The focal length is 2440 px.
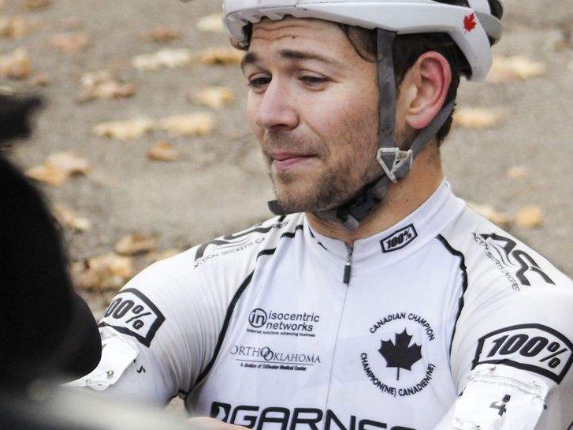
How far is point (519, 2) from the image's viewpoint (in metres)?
18.0

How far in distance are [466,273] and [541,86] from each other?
362 inches

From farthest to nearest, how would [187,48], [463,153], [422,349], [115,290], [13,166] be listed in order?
1. [187,48]
2. [463,153]
3. [115,290]
4. [422,349]
5. [13,166]

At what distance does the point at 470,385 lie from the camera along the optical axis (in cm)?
619

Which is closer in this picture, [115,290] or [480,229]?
[480,229]

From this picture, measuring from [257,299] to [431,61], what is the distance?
0.93 metres

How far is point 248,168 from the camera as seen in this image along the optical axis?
14.7 metres

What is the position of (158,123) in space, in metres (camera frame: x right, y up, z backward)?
(-0.83, 0.59, -15.80)

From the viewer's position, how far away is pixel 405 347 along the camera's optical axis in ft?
22.4

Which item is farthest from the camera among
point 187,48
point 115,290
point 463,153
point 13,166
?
point 187,48

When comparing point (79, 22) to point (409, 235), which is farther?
point (79, 22)

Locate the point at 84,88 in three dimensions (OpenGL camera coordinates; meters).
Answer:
(-1.39, 0.87, -16.81)

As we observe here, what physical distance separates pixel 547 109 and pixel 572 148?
909 mm

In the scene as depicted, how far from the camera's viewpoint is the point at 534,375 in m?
6.20

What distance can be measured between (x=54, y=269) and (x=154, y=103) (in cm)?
1283

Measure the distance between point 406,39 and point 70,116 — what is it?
895cm

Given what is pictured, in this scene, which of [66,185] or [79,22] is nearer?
[66,185]

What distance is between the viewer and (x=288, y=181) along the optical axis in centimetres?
717

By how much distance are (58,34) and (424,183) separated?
36.9 feet

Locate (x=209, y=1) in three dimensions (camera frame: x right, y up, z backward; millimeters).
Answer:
(-615, 1695, -19426)

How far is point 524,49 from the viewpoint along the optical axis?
1680 centimetres

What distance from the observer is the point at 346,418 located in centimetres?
674

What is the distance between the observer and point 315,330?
708 centimetres
